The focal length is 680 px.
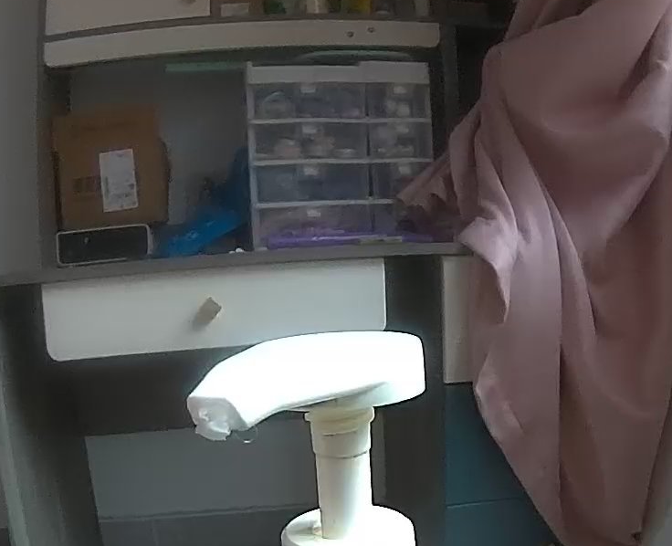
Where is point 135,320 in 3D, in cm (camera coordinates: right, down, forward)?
(-35.1, 7.7, 118.3)

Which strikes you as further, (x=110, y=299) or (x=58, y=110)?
(x=58, y=110)

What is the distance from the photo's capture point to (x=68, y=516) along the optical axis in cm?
147.6

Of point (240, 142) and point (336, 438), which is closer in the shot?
point (336, 438)

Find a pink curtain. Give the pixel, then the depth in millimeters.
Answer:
(583, 194), 1265 millimeters

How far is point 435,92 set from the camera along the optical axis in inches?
64.83

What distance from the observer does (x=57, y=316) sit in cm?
115.9

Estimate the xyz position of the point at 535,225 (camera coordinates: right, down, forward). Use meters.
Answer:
(0.373, -0.098, 1.274)

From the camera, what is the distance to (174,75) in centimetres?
177.7

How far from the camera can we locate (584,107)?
4.072 feet

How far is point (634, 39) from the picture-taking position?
1145mm

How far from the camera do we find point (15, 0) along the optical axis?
1.743 meters

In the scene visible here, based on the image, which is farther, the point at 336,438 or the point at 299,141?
the point at 299,141

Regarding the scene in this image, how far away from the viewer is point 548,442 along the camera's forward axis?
125.7 cm

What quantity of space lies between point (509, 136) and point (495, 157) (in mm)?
54

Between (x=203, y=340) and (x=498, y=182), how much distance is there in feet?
2.142

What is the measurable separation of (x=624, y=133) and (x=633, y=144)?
2.6 cm

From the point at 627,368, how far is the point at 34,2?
5.861 ft
